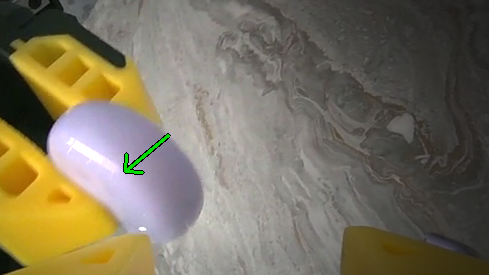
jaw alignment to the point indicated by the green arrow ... Left by 3 centimeters, up by 0 centimeters.
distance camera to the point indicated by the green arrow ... 12 centimeters.
